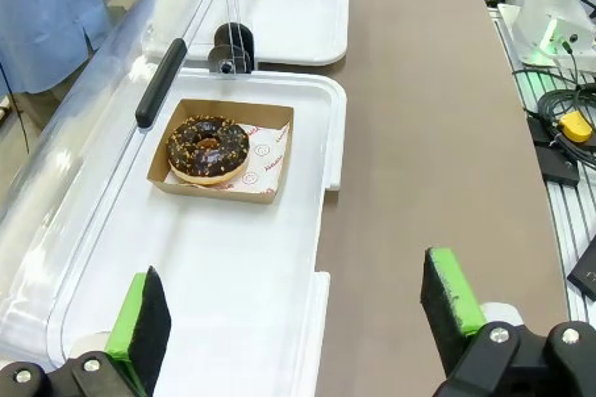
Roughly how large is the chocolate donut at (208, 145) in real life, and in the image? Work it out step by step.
Real span: about 9.2 cm
Edges: (167, 150), (248, 150)
Span in the image = 248 - 167 = 81 px
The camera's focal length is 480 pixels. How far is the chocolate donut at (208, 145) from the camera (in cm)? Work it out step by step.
Distance from the camera = focal length * real span / span in the image = 480 * 9.2 / 81 = 54.5 cm
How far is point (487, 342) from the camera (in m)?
0.083
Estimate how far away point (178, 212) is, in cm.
49.5
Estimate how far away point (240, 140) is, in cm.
54.7
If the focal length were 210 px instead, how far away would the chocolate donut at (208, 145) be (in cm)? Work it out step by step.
Distance from the camera = focal length * real span / span in the image = 210 * 9.2 / 81 = 23.9 cm
